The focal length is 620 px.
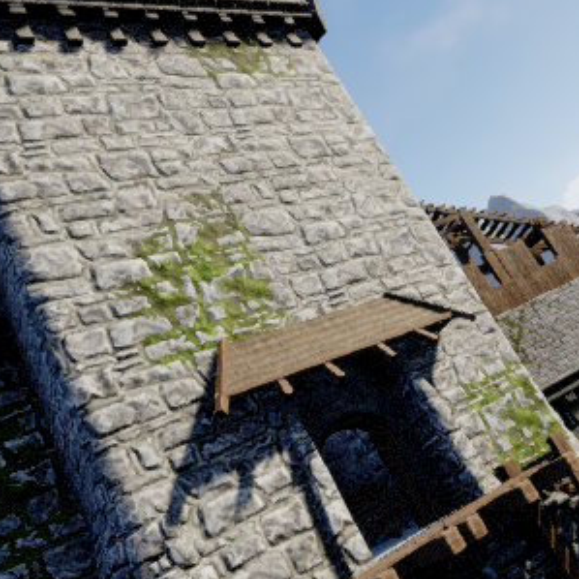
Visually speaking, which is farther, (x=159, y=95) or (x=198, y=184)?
(x=159, y=95)

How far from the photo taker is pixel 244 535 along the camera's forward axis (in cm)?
1053

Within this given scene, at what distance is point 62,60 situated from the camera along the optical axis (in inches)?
598

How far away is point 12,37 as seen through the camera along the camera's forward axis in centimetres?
1507

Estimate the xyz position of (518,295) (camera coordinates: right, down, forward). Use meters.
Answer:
(7.40, 0.21, 19.02)

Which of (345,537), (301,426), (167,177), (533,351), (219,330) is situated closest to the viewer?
(345,537)

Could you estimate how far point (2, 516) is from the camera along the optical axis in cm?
1248

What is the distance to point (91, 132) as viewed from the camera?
1430cm

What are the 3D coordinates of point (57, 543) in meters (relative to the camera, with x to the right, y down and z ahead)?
(-4.30, 4.88, 12.46)

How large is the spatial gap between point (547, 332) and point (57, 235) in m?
13.3

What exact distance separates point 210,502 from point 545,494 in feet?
24.2

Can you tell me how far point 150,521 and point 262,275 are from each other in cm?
551

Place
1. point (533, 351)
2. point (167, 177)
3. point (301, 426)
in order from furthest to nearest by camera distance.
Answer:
point (533, 351), point (167, 177), point (301, 426)

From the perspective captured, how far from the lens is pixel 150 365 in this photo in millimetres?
11741

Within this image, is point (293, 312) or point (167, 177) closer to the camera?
point (293, 312)

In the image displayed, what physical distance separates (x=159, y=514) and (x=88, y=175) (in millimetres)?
7080

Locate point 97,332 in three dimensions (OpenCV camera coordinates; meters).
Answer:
(-3.32, 0.81, 11.80)

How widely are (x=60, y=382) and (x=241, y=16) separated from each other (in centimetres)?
1144

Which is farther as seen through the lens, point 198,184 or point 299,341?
point 198,184

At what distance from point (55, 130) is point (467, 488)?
1139 centimetres

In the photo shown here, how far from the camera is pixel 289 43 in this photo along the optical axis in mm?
18436

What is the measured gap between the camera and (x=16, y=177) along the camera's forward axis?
13.1 meters

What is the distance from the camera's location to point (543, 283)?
19.3 meters
